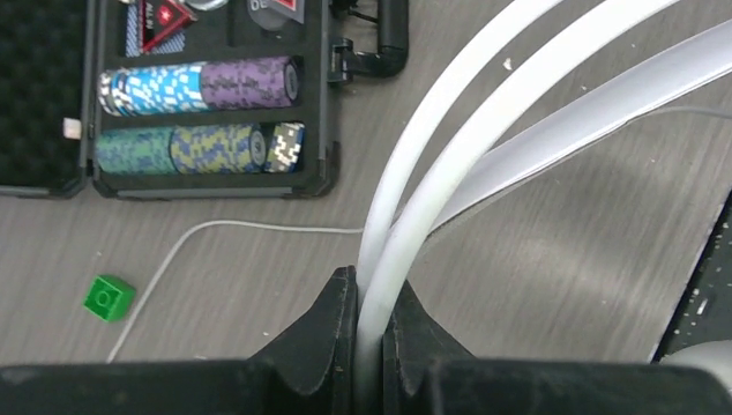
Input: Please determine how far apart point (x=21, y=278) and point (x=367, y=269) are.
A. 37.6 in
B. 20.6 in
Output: B
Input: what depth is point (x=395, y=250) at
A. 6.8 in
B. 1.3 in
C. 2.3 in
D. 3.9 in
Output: D
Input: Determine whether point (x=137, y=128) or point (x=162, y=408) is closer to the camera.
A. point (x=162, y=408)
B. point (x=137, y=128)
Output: A
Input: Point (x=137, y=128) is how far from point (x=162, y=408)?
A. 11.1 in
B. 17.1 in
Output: B
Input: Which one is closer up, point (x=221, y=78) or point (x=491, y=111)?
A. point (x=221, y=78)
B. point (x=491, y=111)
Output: B
